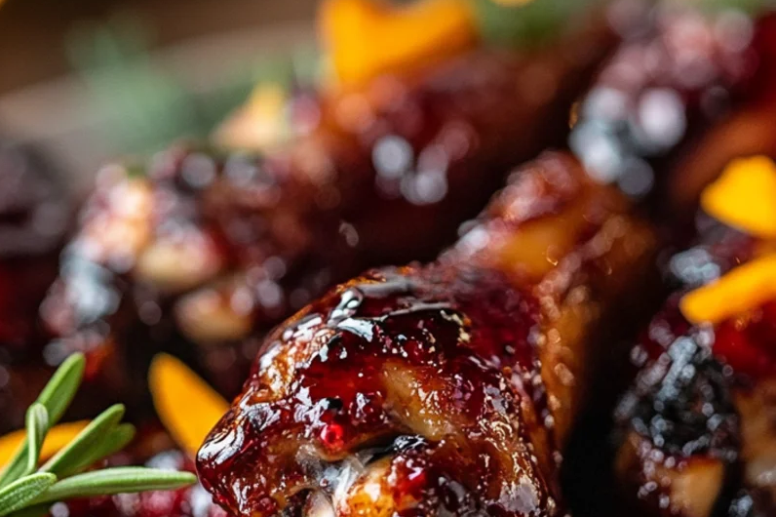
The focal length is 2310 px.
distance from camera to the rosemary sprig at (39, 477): 27.9 centimeters
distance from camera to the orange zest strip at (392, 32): 37.7 centimeters
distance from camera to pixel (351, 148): 35.7 centimeters
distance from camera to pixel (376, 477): 27.2 centimeters
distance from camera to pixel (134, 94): 42.5 centimeters
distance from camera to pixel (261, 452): 27.3 centimeters
